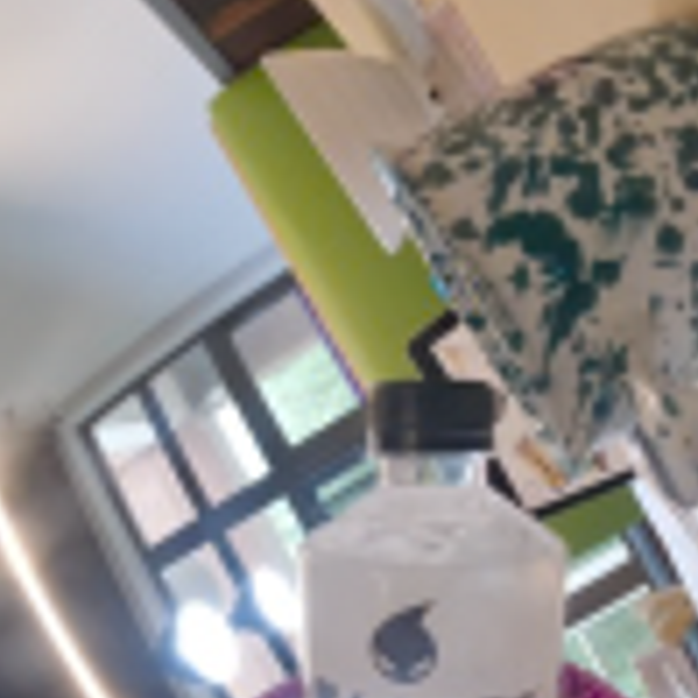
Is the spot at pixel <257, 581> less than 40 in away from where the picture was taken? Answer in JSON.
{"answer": false}
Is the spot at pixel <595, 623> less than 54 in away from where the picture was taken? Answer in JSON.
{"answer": false}
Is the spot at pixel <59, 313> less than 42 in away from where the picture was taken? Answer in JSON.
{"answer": false}
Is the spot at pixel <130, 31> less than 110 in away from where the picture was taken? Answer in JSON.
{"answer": true}
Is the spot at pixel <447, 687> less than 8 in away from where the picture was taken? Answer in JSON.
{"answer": true}
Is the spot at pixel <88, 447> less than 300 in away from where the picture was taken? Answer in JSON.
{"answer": true}
